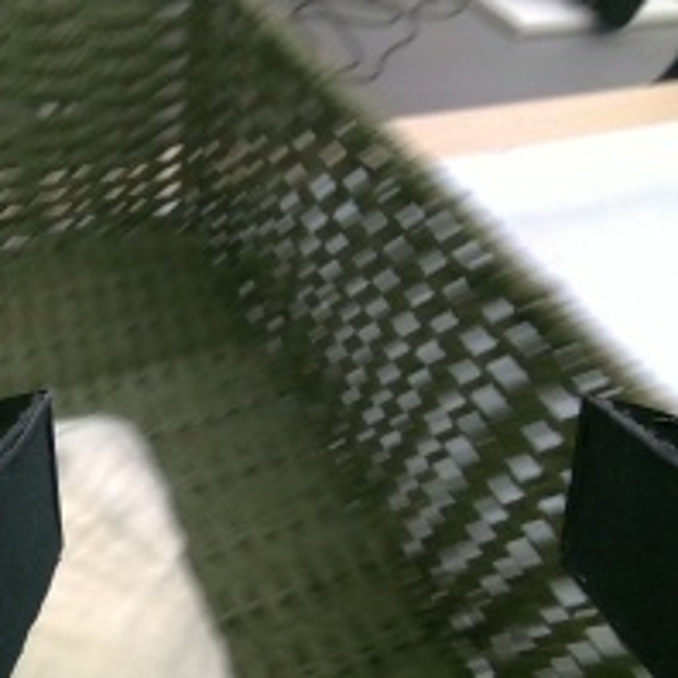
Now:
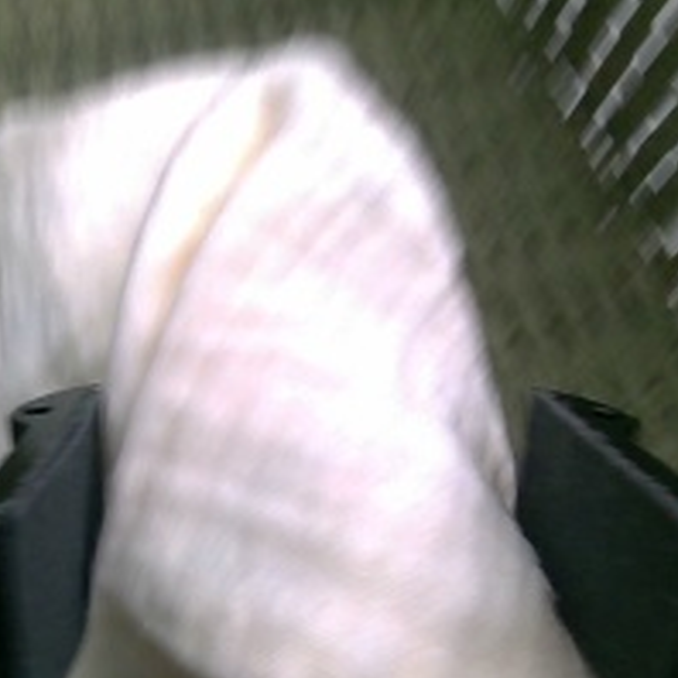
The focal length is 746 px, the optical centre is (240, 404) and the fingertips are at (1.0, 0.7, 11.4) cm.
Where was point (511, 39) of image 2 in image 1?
[279, 381]
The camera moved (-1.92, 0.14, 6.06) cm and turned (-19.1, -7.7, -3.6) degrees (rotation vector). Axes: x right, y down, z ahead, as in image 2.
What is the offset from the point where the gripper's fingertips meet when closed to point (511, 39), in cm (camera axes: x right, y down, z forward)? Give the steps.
Same point in image 1: (279, 381)
Lens distortion: small
Without the rotation = (279, 381) rotated by (19.1, 7.7, 3.6) degrees = (398, 123)
Parallax in x = 398 - 511 = -113 px
Pixels from centre = 398 - 240 = 158 px
Depth = (focal length * move right - pixels from centre * move ahead) / parallax = (746 * (-1.92) - 158 * 6.06) / (-113) = (-1432.32 - 957.48) / (-113) = -2389.8 / (-113) = 21.1 cm
Right of the camera ≈ 7.8 cm
Down from the camera ≈ -10.5 cm
Offset = (right, down, depth) - fingertips = (7.8, -10.5, 21.1) - (1.0, 0.7, 11.4) = (6.8, -11.2, 9.7) cm
If I closed now, would that point be between the fingertips? no
